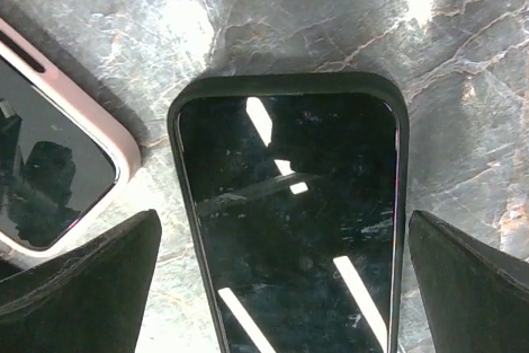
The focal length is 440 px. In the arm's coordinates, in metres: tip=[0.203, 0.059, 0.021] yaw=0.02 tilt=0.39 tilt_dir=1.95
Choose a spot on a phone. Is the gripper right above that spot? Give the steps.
Phone: at (289, 161)
Where the gripper would land: (284, 216)
Gap right in the picture ≈ 0.002 m
Gap up in the picture ≈ 0.021 m
Picture right, in the arm's axes = (cos(yaw), sin(yaw)) = (cos(0.02), sin(0.02)) = (1.000, 0.020)
Picture up, in the arm's axes = (-sin(yaw), cos(yaw)) = (-0.020, 1.000)
Move = gap right × picture right + gap up × picture up = 0.002 × (1.000, 0.020) + 0.021 × (-0.020, 1.000) = (0.002, 0.021) m
Goal = tip + move = (0.203, 0.059) + (0.002, 0.021) = (0.205, 0.080) m
Distance to move = √(0.002² + 0.021²) = 0.021 m
Lined up (within 0.02 m)? 0.021 ≥ 0.02, so no
